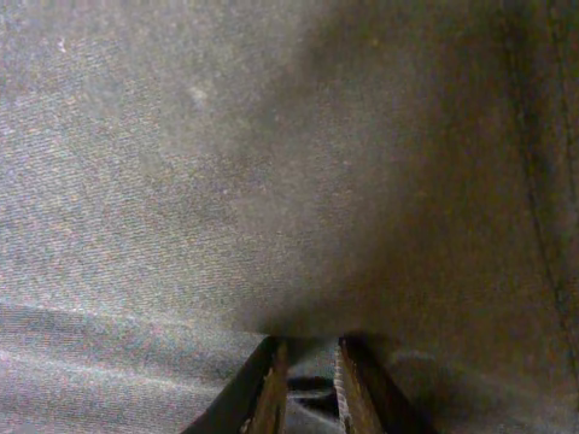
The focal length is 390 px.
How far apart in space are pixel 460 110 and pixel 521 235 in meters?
0.028

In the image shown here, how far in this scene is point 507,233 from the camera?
0.076 metres

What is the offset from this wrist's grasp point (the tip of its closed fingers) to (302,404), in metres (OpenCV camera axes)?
(-0.002, 0.013, 0.005)

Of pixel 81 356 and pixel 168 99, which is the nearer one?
pixel 168 99

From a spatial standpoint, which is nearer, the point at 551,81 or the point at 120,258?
the point at 551,81

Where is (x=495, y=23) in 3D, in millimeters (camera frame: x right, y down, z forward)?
(36, -34, 66)

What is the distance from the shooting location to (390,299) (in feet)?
0.275

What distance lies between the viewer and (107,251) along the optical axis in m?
0.093

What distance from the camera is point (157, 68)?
0.260ft

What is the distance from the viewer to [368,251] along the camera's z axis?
0.082 m

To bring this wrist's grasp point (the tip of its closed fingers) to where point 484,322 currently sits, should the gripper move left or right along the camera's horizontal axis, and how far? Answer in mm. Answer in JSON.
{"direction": "right", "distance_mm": 36}

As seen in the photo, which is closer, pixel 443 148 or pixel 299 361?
pixel 443 148

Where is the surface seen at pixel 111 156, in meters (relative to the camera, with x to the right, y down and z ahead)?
(-0.039, -0.013, 0.088)

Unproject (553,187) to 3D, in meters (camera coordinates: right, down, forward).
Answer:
(0.051, -0.006, 0.072)

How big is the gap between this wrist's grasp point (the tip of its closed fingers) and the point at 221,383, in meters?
0.025

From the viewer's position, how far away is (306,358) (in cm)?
9.4

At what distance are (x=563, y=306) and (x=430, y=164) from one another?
41 mm

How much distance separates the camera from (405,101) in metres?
0.072

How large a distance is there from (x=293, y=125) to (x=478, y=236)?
1.72 inches

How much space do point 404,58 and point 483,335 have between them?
5.9 cm

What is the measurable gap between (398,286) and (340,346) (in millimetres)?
19

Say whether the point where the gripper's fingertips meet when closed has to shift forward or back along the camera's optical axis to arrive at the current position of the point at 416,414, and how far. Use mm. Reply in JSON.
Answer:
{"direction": "back", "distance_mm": 37}

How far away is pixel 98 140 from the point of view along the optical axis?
8.7 cm

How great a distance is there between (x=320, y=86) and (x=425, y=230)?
0.036m

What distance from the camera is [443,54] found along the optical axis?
69mm
